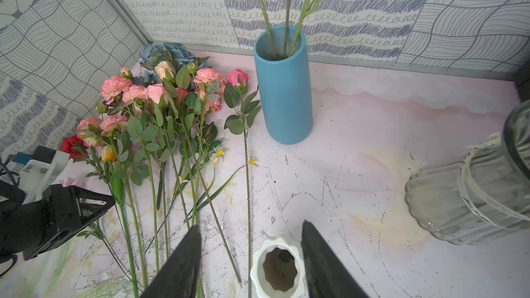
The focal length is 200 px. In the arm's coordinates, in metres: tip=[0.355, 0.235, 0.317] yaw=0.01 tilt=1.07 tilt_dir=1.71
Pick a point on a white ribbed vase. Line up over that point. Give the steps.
White ribbed vase: at (277, 271)
Spot straight below the gripper: (278, 249)
Gap right in the image ≈ -0.003 m
Gap up in the image ≈ -0.016 m
Image right, in the arm's axes = (cos(yaw), sin(yaw)) = (cos(0.01), sin(0.01)) = (1.000, 0.010)
Image up, in the arm's axes = (-sin(yaw), cos(yaw)) = (-0.010, 1.000)
Move = gap right × image right + gap up × image up = -0.003 × (1.000, 0.010) + (-0.016) × (-0.010, 1.000) = (-0.003, -0.016) m
Target = tip + move = (0.355, 0.235) + (-0.003, -0.016) = (0.352, 0.219) m
Distance to move = √((-0.003)² + (-0.016)²) = 0.016 m
Lined up to begin with (within 0.02 m)? 0.016 < 0.02, so yes
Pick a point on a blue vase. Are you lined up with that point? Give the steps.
Blue vase: at (284, 93)
Spot straight below the gripper: (278, 249)
Gap right in the image ≈ 0.022 m
Gap up in the image ≈ 0.183 m
Image right, in the arm's axes = (cos(yaw), sin(yaw)) = (cos(0.01), sin(0.01)) = (1.000, 0.010)
Image up, in the arm's axes = (-sin(yaw), cos(yaw)) = (-0.010, 1.000)
Move = gap right × image right + gap up × image up = 0.022 × (1.000, 0.010) + 0.183 × (-0.010, 1.000) = (0.020, 0.183) m
Target = tip + move = (0.355, 0.235) + (0.020, 0.183) = (0.375, 0.418) m
Distance to move = √(0.020² + 0.183²) = 0.184 m
Lined up (within 0.02 m)? 0.184 ≥ 0.02, so no
